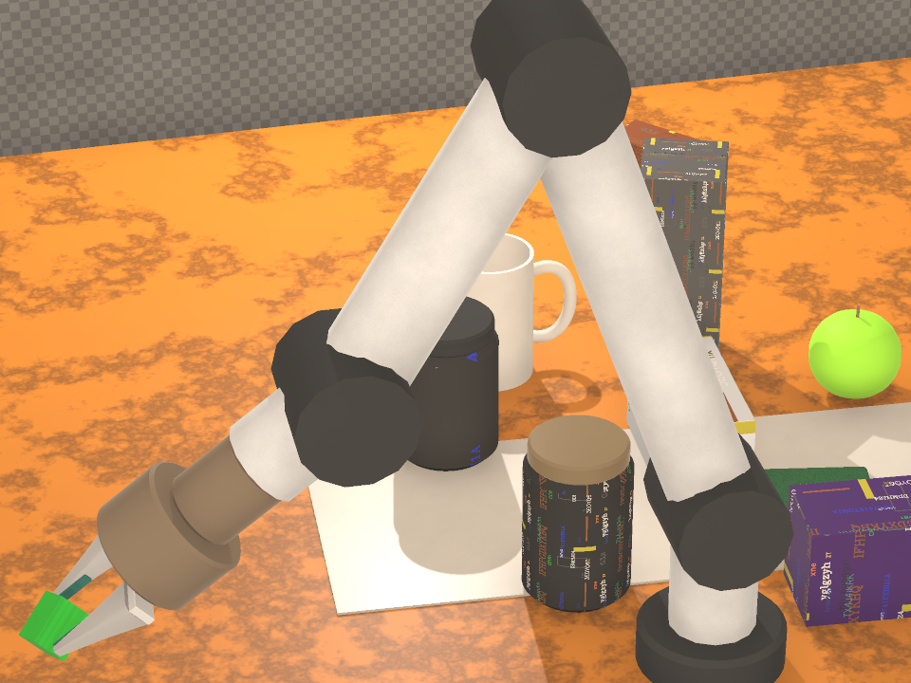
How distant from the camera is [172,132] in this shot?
269.0 centimetres

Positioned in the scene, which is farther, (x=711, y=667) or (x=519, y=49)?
(x=711, y=667)

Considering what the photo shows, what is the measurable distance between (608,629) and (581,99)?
0.47 m

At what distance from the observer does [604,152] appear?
1.74 m

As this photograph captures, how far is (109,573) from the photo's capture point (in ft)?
6.83

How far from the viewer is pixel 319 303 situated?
2.42m

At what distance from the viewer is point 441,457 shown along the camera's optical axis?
7.154 feet

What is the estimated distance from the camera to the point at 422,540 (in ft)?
6.93

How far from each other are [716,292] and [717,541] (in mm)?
366

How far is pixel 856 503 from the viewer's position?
201.8 centimetres

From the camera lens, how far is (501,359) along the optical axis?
2284 millimetres

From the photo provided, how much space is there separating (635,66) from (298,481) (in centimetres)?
109.2

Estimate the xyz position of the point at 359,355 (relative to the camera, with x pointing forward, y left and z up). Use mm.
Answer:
(1740, 58, -8)

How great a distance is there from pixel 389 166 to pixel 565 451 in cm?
70.6

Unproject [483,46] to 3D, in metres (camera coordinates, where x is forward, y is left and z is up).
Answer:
(1.737, -0.017, 0.178)

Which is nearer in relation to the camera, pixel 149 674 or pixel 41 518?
pixel 149 674

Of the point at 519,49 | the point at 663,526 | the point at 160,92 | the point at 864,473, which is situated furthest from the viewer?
the point at 160,92
